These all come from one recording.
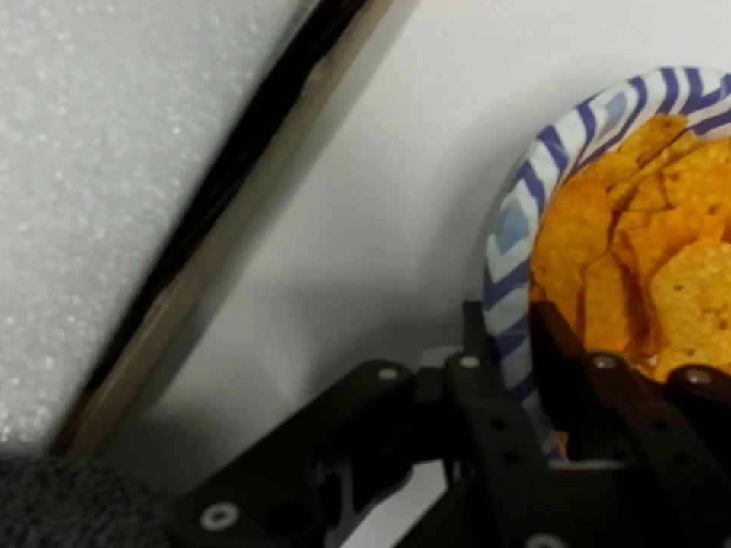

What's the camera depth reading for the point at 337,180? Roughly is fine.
0.17 meters
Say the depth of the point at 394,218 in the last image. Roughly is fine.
0.17 meters
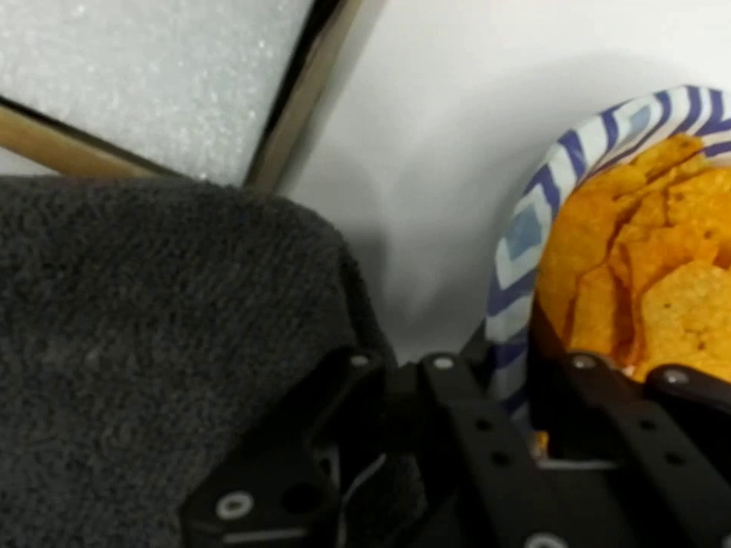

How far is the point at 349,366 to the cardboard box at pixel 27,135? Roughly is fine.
0.10 meters
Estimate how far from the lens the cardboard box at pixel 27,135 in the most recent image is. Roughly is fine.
0.14 meters
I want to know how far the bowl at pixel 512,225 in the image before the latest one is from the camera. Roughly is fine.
0.13 meters
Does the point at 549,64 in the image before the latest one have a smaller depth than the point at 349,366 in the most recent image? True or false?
False
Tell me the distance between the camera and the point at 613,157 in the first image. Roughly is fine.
0.16 meters
